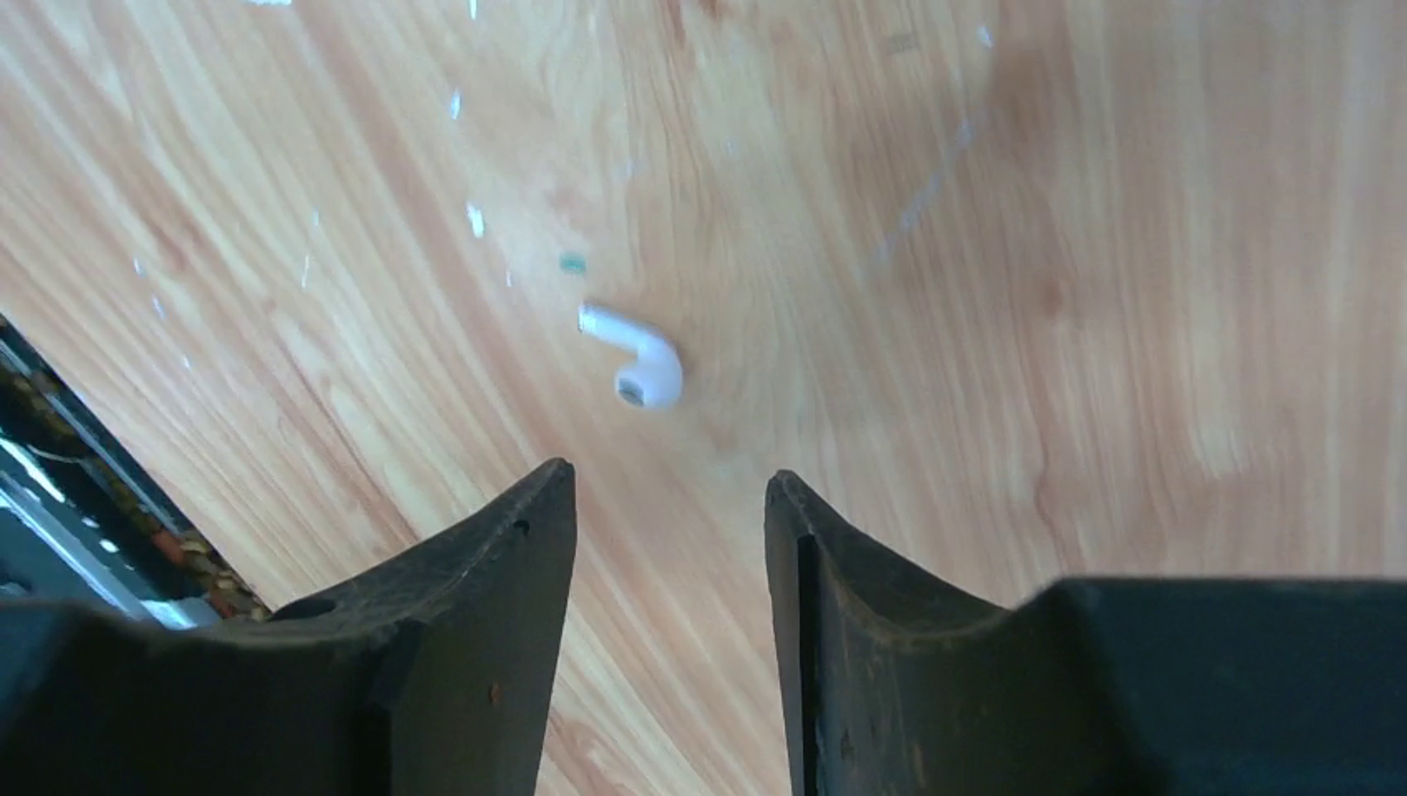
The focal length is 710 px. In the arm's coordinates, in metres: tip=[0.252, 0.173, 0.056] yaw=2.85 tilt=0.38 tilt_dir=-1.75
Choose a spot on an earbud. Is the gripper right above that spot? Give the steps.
Earbud: pixel (652, 377)
Spot straight below the gripper: (683, 380)
Error right in the image ≈ -0.009 m
Error up in the image ≈ 0.001 m
Image right, in the arm's axes = (cos(yaw), sin(yaw)) = (cos(2.85), sin(2.85)) = (-0.958, 0.287)
Image up, in the arm's axes = (-sin(yaw), cos(yaw)) = (-0.287, -0.958)
Move = error right · image right + error up · image up = -0.009 · (-0.958, 0.287) + 0.001 · (-0.287, -0.958) = (0.008, -0.004) m
Target = tip + move = (0.252, 0.173) + (0.008, -0.004) = (0.260, 0.169) m
Distance to move = √(0.008² + (-0.004)²) = 0.009 m
Lined up (within 0.02 m)? 0.009 < 0.02, so yes
